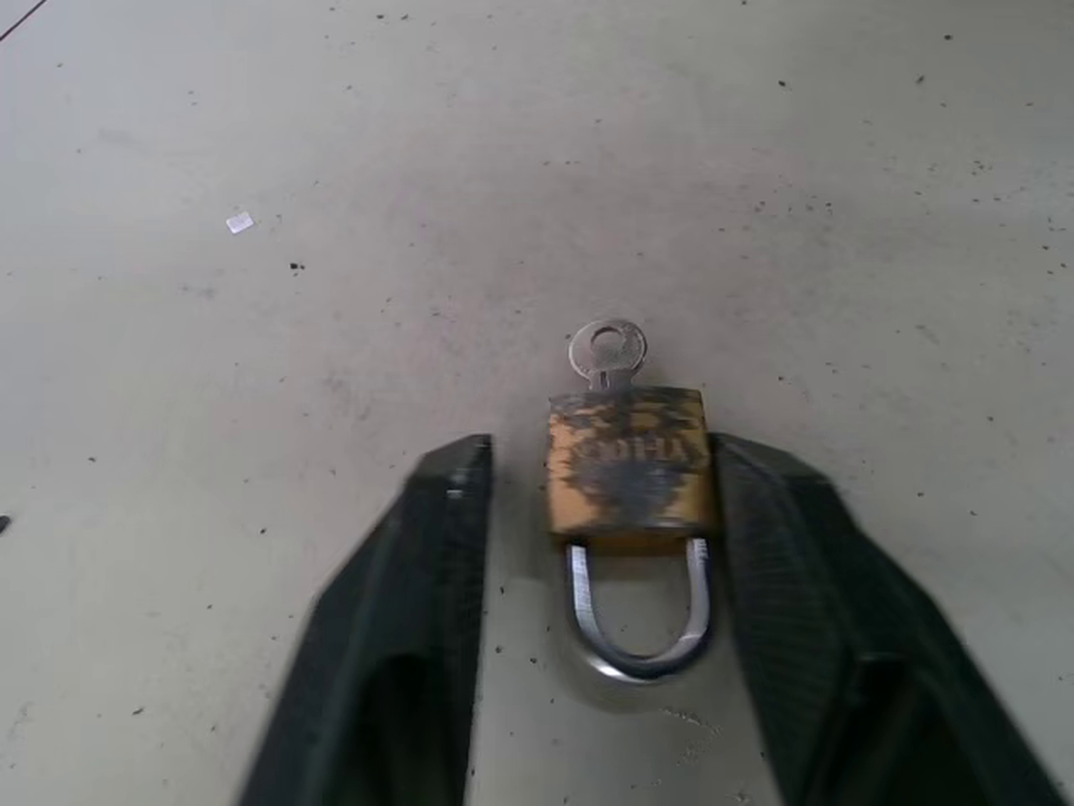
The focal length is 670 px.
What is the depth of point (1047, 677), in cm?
8.3
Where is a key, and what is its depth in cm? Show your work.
Position in the image: (606, 355)
Opposite edges: (569, 355), (645, 355)
Apparent span = 645 - 569 = 76 px
Physical span ≈ 1.3 cm
Distance from the camera = focal length * physical span / apparent span = 670 * 1.3 / 76 = 11.5 cm
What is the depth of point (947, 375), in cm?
10.7
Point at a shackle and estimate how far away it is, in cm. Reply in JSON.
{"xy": [636, 613], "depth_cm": 9.1}
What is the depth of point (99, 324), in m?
0.123
